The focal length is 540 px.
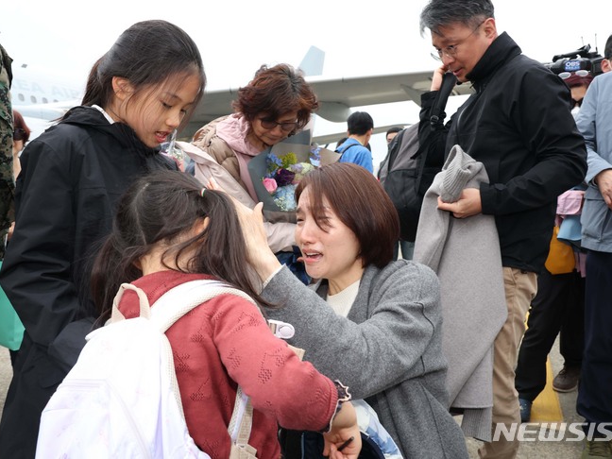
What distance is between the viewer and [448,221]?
2.17 metres

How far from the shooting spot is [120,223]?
135 centimetres

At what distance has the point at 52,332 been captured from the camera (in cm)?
135

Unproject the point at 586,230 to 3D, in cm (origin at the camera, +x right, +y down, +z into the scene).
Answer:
(144, 1, 282)

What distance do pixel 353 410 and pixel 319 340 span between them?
196mm

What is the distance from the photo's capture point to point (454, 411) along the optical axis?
2.06m

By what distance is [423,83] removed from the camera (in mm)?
14978

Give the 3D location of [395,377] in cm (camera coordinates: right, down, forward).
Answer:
(25, 42, 153)

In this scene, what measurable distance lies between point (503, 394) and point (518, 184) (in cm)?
85

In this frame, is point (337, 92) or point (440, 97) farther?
point (337, 92)

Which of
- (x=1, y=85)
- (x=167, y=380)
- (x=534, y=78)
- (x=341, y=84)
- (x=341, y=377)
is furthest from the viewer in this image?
(x=341, y=84)

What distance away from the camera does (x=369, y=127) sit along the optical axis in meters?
6.80

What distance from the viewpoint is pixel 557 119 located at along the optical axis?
2.13 meters

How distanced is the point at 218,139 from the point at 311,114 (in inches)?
20.4

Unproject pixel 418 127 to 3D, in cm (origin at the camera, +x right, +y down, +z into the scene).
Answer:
(55, -50, 266)

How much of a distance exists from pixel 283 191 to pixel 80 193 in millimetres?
1192

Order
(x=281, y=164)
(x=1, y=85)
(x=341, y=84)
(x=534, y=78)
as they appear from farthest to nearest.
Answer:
(x=341, y=84), (x=281, y=164), (x=534, y=78), (x=1, y=85)

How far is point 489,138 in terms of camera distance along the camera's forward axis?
2.27 m

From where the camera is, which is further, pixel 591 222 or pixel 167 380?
pixel 591 222

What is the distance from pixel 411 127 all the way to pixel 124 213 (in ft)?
6.00

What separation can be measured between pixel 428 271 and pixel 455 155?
636 mm

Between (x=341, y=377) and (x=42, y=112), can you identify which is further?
(x=42, y=112)

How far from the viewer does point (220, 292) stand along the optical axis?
115 centimetres
